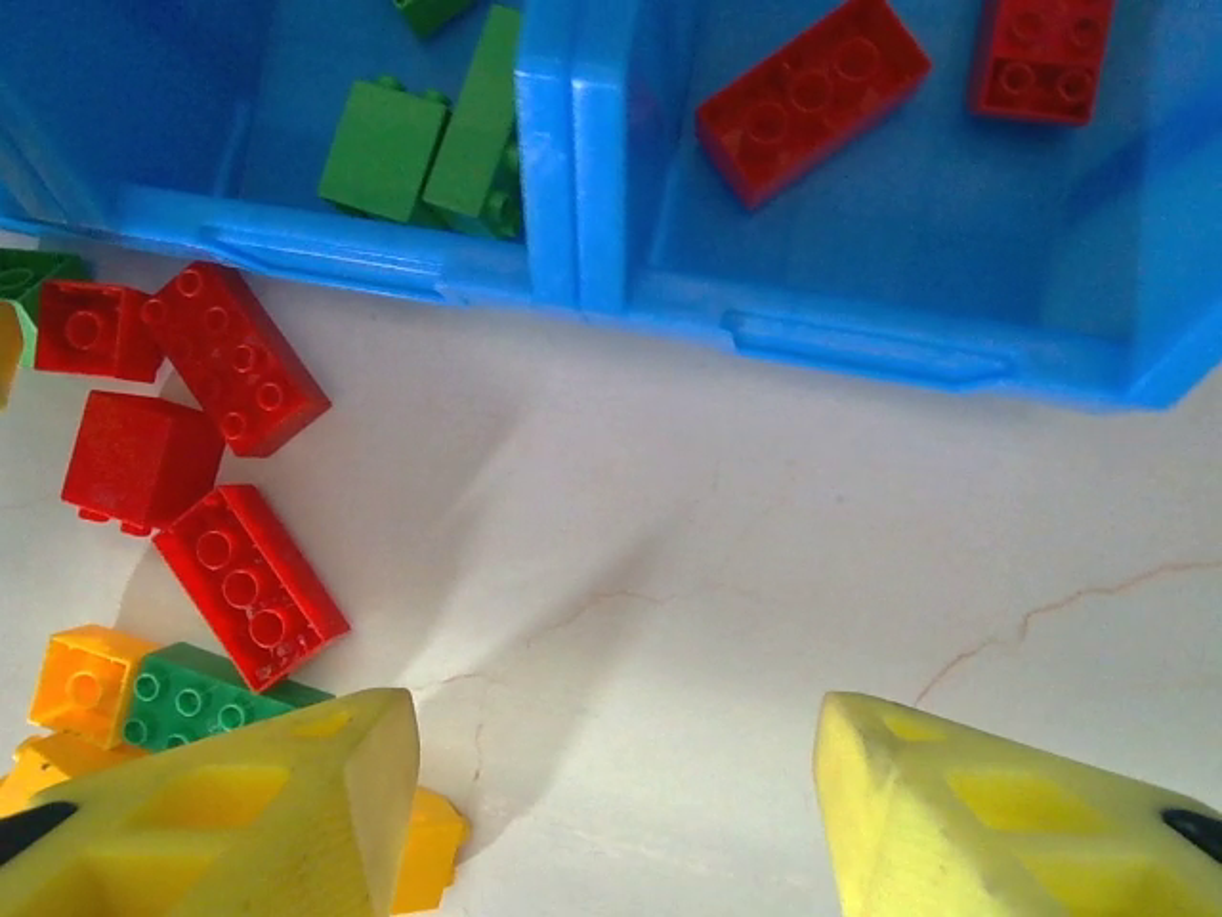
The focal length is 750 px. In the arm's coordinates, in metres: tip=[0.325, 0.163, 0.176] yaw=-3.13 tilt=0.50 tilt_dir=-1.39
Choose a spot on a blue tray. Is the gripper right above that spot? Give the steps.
Blue tray: at (961, 253)
Going straight down, the gripper lands at: (659, 570)
Offset right in the image ≈ 0.096 m
Offset up in the image ≈ 0.104 m
Image right, in the arm's axes = (cos(yaw), sin(yaw)) = (cos(-3.13), sin(-3.13)) = (-1.000, -0.012)
Image up, in the arm's axes = (-sin(yaw), cos(yaw)) = (0.012, -1.000)
Move = offset right · image right + offset up · image up = 0.096 · (-1.000, -0.012) + 0.104 · (0.012, -1.000) = (-0.095, -0.105) m
Goal = tip + move = (0.325, 0.163) + (-0.095, -0.105) = (0.230, 0.058) m
Length of the move = √((-0.095)² + (-0.105)²) = 0.142 m
Lined up (within 0.02 m)? 0.142 ≥ 0.02, so no
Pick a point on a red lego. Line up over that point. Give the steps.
Red lego: at (854, 65)
Going straight down, the gripper lands at: (659, 570)
Offset right in the image ≈ 0.059 m
Offset up in the image ≈ 0.155 m
Image right, in the arm's axes = (cos(yaw), sin(yaw)) = (cos(-3.13), sin(-3.13)) = (-1.000, -0.012)
Image up, in the arm's axes = (-sin(yaw), cos(yaw)) = (0.012, -1.000)
Move = offset right · image right + offset up · image up = 0.059 · (-1.000, -0.012) + 0.155 · (0.012, -1.000) = (-0.057, -0.156) m
Goal = tip + move = (0.325, 0.163) + (-0.057, -0.156) = (0.268, 0.007) m
Length of the move = √((-0.057)² + (-0.156)²) = 0.166 m
Lined up to begin with (within 0.02 m)? 0.166 ≥ 0.02, so no
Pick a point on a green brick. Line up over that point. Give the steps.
Green brick: at (188, 696)
Going straight down, the gripper lands at: (659, 570)
Offset right in the image ≈ -0.159 m
Offset up in the image ≈ -0.043 m
Image right, in the arm's axes = (cos(yaw), sin(yaw)) = (cos(-3.13), sin(-3.13)) = (-1.000, -0.012)
Image up, in the arm's axes = (-sin(yaw), cos(yaw)) = (0.012, -1.000)
Move = offset right · image right + offset up · image up = -0.159 · (-1.000, -0.012) + (-0.043) · (0.012, -1.000) = (0.158, 0.045) m
Goal = tip + move = (0.325, 0.163) + (0.158, 0.045) = (0.483, 0.208) m
Length of the move = √(0.158² + 0.045²) = 0.164 m
Lined up to begin with (within 0.02 m)? 0.164 ≥ 0.02, so no
